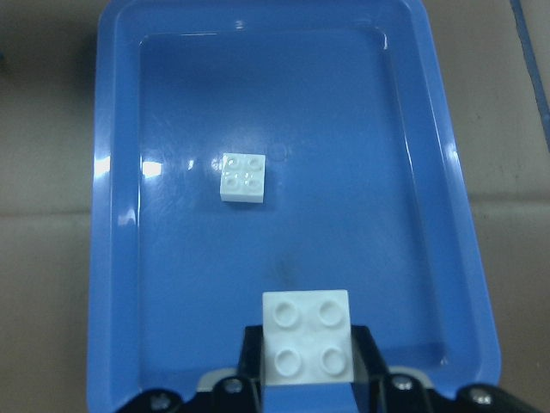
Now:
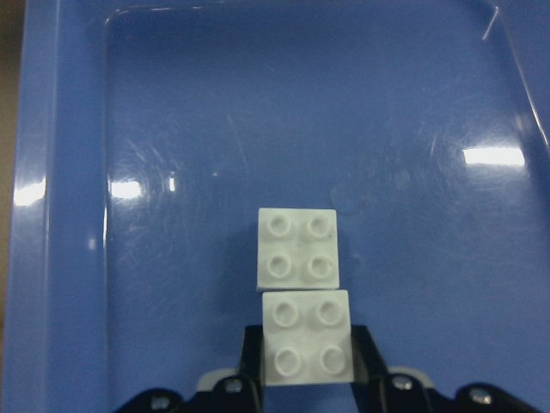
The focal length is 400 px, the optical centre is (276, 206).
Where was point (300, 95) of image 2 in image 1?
[255, 90]
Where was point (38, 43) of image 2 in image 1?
[105, 58]
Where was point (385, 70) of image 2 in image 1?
[309, 76]
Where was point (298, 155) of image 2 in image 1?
[251, 126]
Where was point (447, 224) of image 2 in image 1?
[335, 168]
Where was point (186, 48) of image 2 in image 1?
[188, 60]
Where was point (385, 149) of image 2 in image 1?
[303, 124]
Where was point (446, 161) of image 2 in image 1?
[339, 132]
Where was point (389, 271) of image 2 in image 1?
[298, 193]
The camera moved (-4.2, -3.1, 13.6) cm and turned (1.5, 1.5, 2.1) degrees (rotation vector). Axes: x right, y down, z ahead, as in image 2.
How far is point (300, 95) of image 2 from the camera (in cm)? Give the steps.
In image 1: (255, 90)
Lens distortion: small
Without the rotation = (255, 90) rotated by (-1.5, -1.5, -2.1) degrees = (241, 102)
Shift in x = 241 - 300 = -59 px
Pixels from centre = 241 - 276 = -35 px
Depth = (focal length * move right - pixels from centre * move ahead) / shift = (400 * (-4.2) - (-35) * 13.6) / (-59) = (-1680 - (-476)) / (-59) = -1204 / (-59) = 20.4 cm
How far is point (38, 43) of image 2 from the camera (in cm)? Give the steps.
In image 1: (105, 58)
Lens distortion: small
Without the rotation = (105, 58) rotated by (-1.5, -1.5, -2.1) degrees = (89, 75)
Shift in x = 89 - 38 = 51 px
Pixels from centre = 89 - 276 = -187 px
Depth = (focal length * move right - pixels from centre * move ahead) / shift = (400 * (-4.2) - (-187) * 13.6) / 51 = (-1680 - (-2543.2)) / 51 = 863.2 / 51 = 16.9 cm
